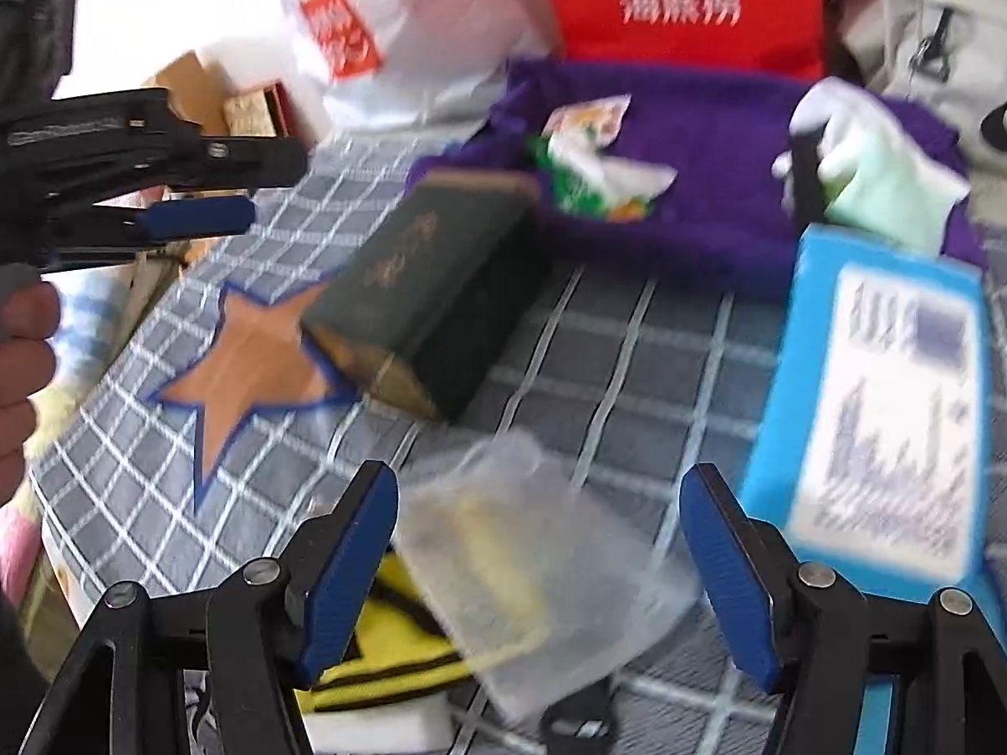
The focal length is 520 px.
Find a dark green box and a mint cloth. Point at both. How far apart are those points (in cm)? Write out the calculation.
Dark green box: pixel (428, 287), depth: about 22.0 cm
Mint cloth: pixel (888, 195), depth: about 21.9 cm
Gap across the image: about 23.8 cm
Depth gap = 22.0 - 21.9 = 0.1 cm
Straight-line distance = sqrt(gap across the image^2 + depth gap^2) = sqrt(23.8^2 + 0.1^2) = 23.8 cm
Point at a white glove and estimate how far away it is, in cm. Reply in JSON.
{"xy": [846, 119], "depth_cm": 23.9}
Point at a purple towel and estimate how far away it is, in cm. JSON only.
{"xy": [696, 161], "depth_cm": 33.1}
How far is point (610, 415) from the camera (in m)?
0.231
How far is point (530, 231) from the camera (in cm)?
26.1
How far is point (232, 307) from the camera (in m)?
0.349
